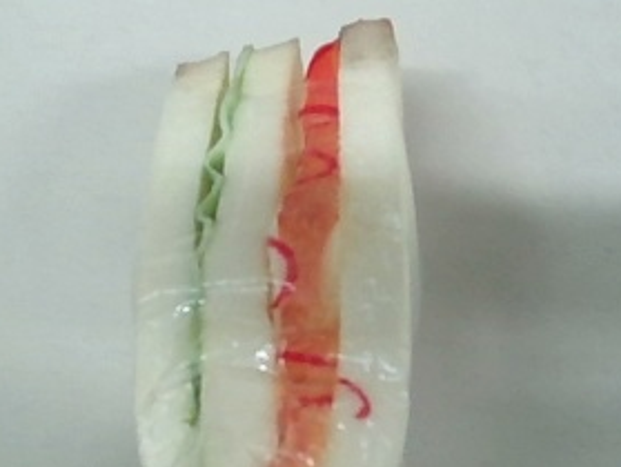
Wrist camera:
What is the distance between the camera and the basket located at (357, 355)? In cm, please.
This photo doesn't show any basket.
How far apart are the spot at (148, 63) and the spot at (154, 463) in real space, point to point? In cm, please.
My estimate is 13.8 cm.
